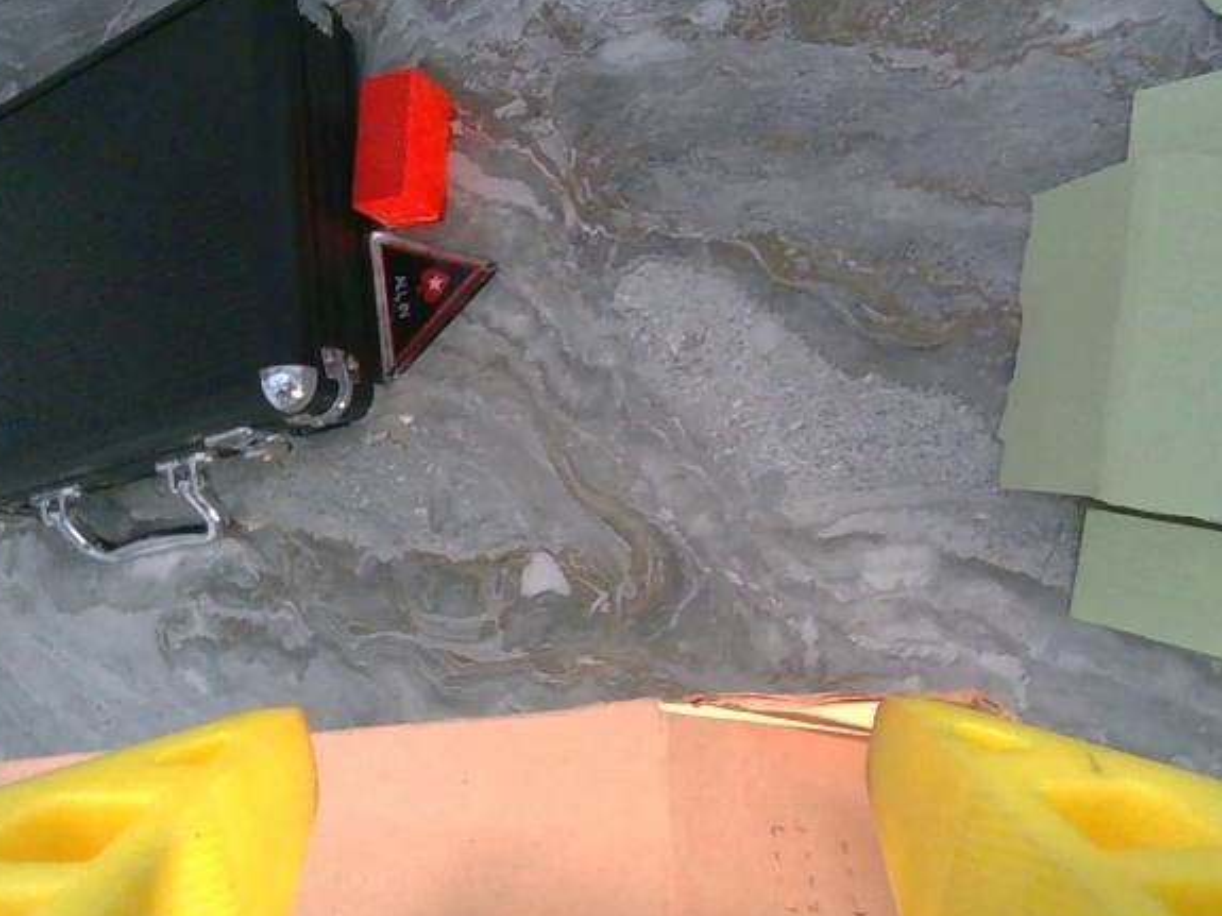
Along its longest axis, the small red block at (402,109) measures 7 centimetres.
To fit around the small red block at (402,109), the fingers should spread 4 centimetres.
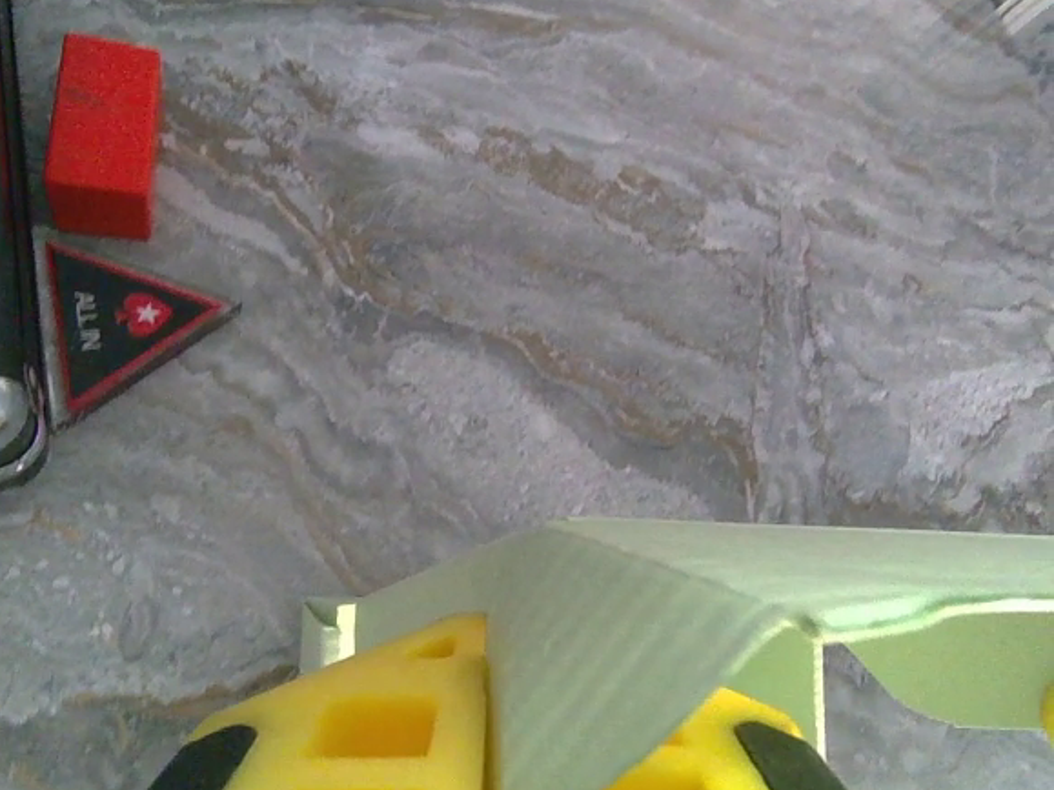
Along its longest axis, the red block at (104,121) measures 7 centimetres.
